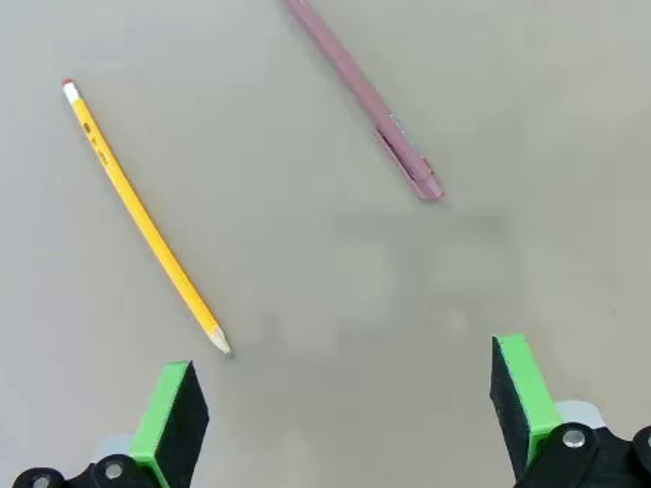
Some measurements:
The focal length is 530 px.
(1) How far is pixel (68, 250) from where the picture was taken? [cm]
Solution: 28.2
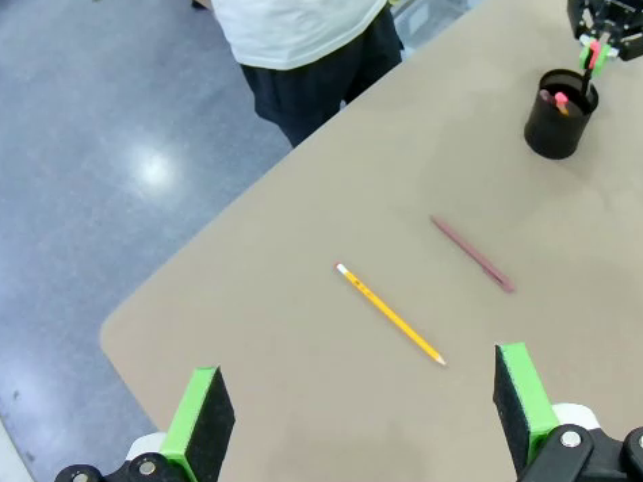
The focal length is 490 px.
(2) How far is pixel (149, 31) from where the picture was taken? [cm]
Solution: 229.2
